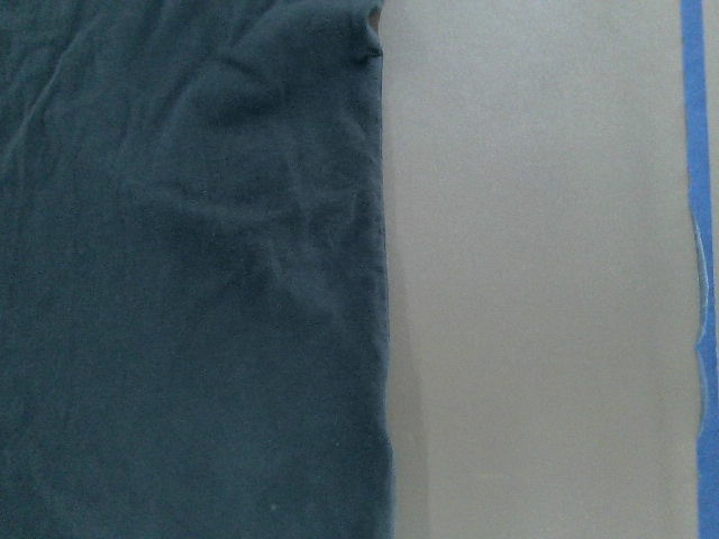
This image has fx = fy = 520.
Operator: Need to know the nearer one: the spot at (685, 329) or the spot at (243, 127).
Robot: the spot at (685, 329)
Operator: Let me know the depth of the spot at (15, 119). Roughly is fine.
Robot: 11 inches
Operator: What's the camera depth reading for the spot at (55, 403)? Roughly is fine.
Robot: 10 inches
